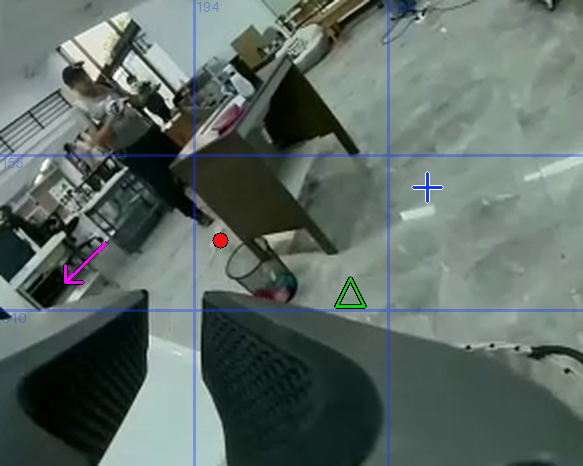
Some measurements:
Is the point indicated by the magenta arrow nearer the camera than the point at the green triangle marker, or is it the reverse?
the point at the green triangle marker
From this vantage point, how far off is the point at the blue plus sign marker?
roughly 1.38 metres
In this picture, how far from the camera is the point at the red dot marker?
roughly 2.25 metres
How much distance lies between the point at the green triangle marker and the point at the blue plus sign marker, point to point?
roughly 0.55 metres
